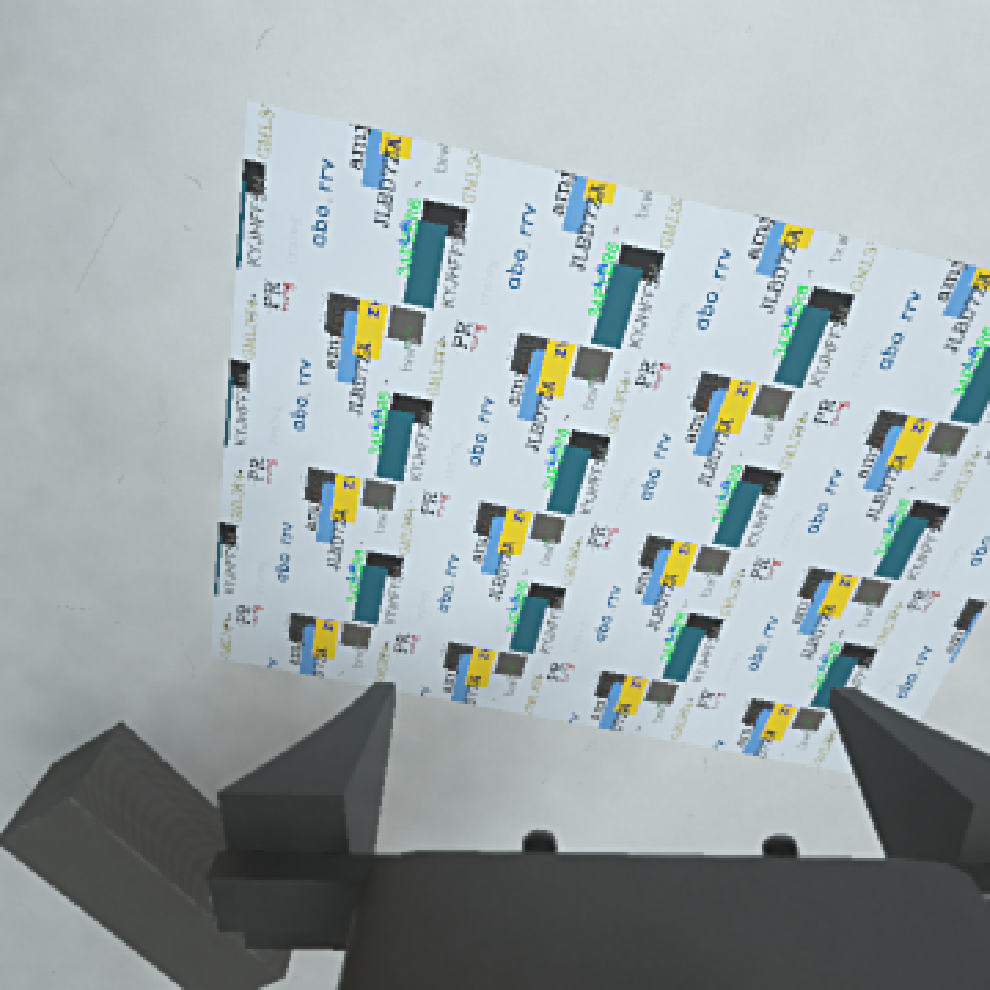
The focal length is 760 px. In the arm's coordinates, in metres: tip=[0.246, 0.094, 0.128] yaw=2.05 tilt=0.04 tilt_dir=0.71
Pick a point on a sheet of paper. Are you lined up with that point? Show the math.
Sheet of paper: at (622, 444)
Spot straight below the gripper: (567, 468)
Gap right in the picture ≈ 0.019 m
Gap up in the picture ≈ 0.009 m
Picture right, in the arm's axes = (cos(yaw), sin(yaw)) = (cos(2.05), sin(2.05)) = (-0.461, 0.887)
Picture up, in the arm's axes = (-sin(yaw), cos(yaw)) = (-0.887, -0.461)
Move = gap right * picture right + gap up * picture up = 0.019 * (-0.461, 0.887) + 0.009 * (-0.887, -0.461) = (-0.017, 0.013) m
New position = tip + move = (0.246, 0.094) + (-0.017, 0.013) = (0.229, 0.107) m
Distance to move = sqrt((-0.017)^2 + 0.013^2) = 0.021 m
Lined up (within 0.02 m)? 0.021 >= 0.02, so no
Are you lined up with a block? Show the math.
Block: at (138, 859)
Spot straight below the gripper: (567, 468)
Gap right in the picture ≈ -0.169 m
Gap up in the picture ≈ -0.151 m
Picture right, in the arm's axes = (cos(yaw), sin(yaw)) = (cos(2.05), sin(2.05)) = (-0.461, 0.887)
Picture up, in the arm's axes = (-sin(yaw), cos(yaw)) = (-0.887, -0.461)
Move = gap right * picture right + gap up * picture up = -0.169 * (-0.461, 0.887) + (-0.151) * (-0.887, -0.461) = (0.212, -0.080) m
New position = tip + move = (0.246, 0.094) + (0.212, -0.080) = (0.458, 0.014) m
Distance to move = sqrt(0.212^2 + (-0.080)^2) = 0.227 m
Lined up (within 0.02 m)? 0.227 >= 0.02, so no
